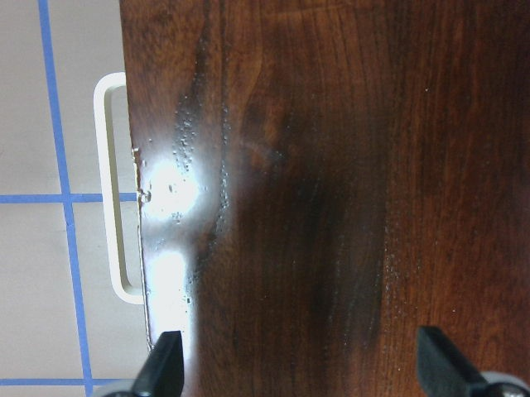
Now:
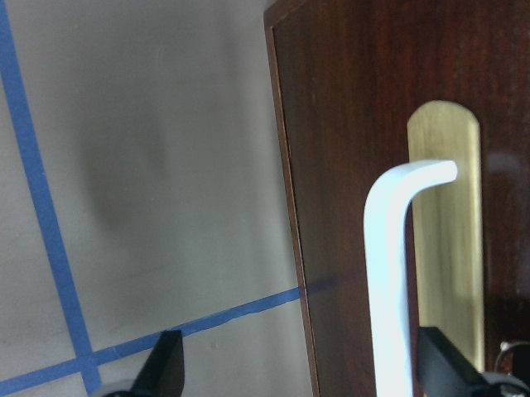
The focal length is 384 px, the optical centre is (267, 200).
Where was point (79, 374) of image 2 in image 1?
[61, 203]
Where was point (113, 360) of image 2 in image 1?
[80, 202]
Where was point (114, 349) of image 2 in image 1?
[81, 195]
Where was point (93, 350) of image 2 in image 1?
[70, 192]
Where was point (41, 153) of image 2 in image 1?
[56, 74]
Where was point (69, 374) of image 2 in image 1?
[57, 202]
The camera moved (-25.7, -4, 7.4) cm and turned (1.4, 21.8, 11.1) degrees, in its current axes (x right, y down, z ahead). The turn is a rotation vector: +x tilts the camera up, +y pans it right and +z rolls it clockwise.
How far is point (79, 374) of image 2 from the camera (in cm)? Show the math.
Match in image 1: (61, 203)
Lens distortion: small
Corrected for the turn = (61, 203) rotated by (-1.4, -21.8, -11.1) degrees = (-182, 287)
Parallax in x = -182 − 79 = -261 px
Pixels from centre = -182 − 267 = -449 px
Depth = (focal length × move right − pixels from centre × move ahead) ÷ parallax = (384 × (-25.7) − (-449) × 7.4) ÷ (-261) = (-9868.8 − (-3322.6)) ÷ (-261) = -6546.2 ÷ (-261) = 25.1 cm
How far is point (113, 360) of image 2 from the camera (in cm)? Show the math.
Match in image 1: (80, 202)
Lens distortion: small
Corrected for the turn = (80, 202) rotated by (-1.4, -21.8, -11.1) degrees = (-148, 279)
Parallax in x = -148 − 113 = -261 px
Pixels from centre = -148 − 267 = -415 px
Depth = (focal length × move right − pixels from centre × move ahead) ÷ parallax = (384 × (-25.7) − (-415) × 7.4) ÷ (-261) = (-9868.8 − (-3071)) ÷ (-261) = -6797.8 ÷ (-261) = 26.0 cm
